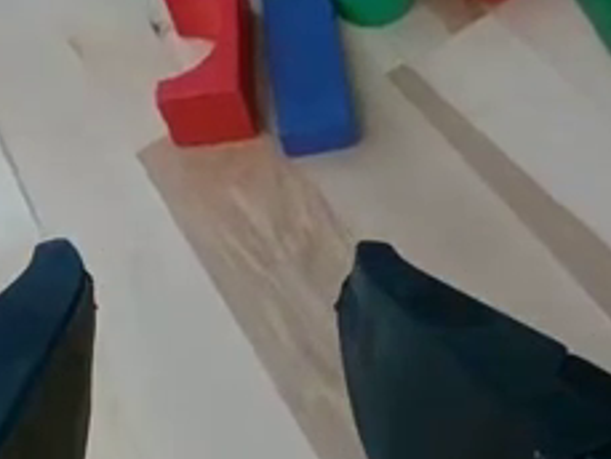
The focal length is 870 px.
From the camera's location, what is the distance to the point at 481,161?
0.29 meters

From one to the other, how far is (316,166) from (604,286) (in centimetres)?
9.3

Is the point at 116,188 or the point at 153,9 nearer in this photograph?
the point at 116,188

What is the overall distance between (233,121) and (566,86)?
10.9 centimetres

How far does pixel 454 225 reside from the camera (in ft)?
0.93

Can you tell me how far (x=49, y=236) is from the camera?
0.30 metres

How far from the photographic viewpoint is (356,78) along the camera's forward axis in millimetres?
312

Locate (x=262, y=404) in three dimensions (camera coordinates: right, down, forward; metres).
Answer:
(-0.014, 0.051, 0.263)

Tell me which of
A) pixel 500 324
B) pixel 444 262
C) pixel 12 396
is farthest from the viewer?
pixel 444 262

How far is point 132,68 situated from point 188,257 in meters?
0.09

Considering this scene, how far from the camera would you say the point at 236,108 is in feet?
0.95

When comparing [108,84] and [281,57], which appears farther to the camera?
[108,84]

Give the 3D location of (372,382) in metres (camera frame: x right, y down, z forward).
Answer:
(0.007, 0.016, 0.099)

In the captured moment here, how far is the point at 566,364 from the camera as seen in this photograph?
0.08 meters

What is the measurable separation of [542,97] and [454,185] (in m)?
0.04

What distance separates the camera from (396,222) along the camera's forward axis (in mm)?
284

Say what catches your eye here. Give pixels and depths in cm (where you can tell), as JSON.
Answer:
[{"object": "red arch", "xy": [201, 60]}, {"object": "blue bar", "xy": [300, 54], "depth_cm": 30.3}]

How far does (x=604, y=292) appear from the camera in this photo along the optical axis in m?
0.27
